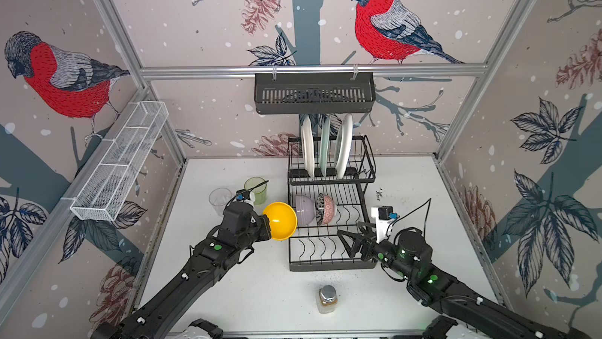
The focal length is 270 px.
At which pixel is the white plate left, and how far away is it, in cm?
(306, 139), 78.1 cm
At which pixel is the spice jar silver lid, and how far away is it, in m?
(327, 301), 0.734 m
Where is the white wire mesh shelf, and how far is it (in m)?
(133, 136), 0.869 m
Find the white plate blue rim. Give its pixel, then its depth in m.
(344, 149), 0.770 m
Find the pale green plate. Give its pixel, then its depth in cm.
(325, 138), 77.7 cm
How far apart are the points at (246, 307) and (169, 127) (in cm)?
77.8
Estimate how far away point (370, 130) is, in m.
1.173
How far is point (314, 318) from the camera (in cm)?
81.4
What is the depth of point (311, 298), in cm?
83.8
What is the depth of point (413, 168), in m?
1.199
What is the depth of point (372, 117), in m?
1.137
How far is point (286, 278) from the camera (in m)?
0.888
